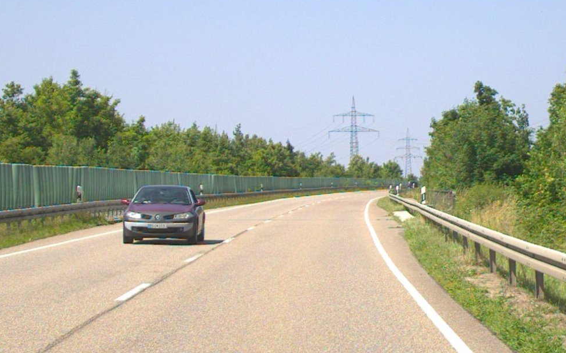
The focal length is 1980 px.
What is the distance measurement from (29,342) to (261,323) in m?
3.02

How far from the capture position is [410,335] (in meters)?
19.1

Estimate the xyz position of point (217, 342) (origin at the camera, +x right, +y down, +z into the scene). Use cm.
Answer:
(-60, 152, 1826)

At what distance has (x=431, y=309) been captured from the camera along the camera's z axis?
2284 centimetres

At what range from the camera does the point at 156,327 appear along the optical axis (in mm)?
19765

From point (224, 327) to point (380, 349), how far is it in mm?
2705

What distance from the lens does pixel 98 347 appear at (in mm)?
17316

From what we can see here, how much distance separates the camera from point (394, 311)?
2227cm

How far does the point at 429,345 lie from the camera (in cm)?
1781

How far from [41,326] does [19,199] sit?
31906mm

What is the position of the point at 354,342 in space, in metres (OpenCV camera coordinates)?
(0.66, 1.52, 18.21)

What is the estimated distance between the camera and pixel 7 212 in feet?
156

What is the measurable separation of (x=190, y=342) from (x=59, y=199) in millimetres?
40687

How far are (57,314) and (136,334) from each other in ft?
8.75

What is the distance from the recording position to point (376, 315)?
21.8m

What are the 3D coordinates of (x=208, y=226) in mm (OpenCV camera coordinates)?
(-1788, 1187, 47768)

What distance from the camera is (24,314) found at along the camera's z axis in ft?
70.7

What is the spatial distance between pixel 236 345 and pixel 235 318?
3346mm
